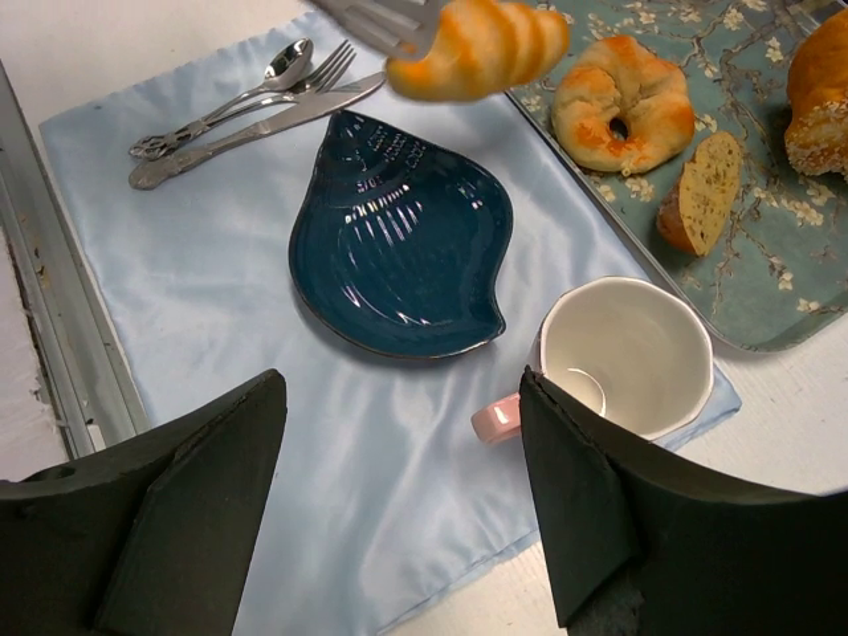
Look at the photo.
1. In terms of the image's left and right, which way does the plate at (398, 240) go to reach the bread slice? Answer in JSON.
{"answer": "right"}
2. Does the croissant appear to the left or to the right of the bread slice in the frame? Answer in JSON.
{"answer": "left"}
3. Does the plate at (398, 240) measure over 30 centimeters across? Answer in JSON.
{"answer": false}
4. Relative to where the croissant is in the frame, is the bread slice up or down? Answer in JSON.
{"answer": "down"}
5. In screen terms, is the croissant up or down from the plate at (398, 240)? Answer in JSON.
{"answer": "up"}
